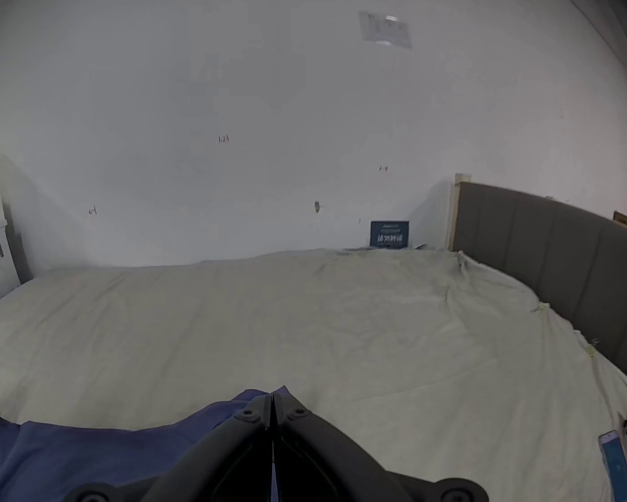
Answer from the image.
Q: The spot at pixel column 241, row 340 or the spot at pixel column 59, row 204, which one's closer?
A: The spot at pixel column 241, row 340
Q: Camera distance of the spot at pixel column 109, row 353? Measure in centimetres. A rough figure will do.
A: Around 37 centimeters
Q: How far is the spot at pixel column 290, row 94 from me, looking through this camera? Measure in centimetres. A rough figure will do.
A: Around 86 centimeters
Q: How long would a straight line from the spot at pixel column 81, row 314 to the spot at pixel column 385, row 188 be? Measure in centimetres. A rough figure will do.
A: Around 115 centimeters
